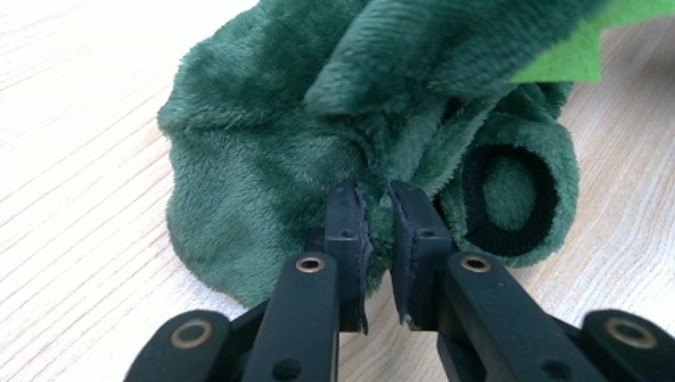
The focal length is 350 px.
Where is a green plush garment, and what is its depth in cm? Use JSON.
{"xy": [336, 91], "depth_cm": 9.2}
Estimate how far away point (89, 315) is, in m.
0.125
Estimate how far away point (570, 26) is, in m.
0.096
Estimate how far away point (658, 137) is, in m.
0.165
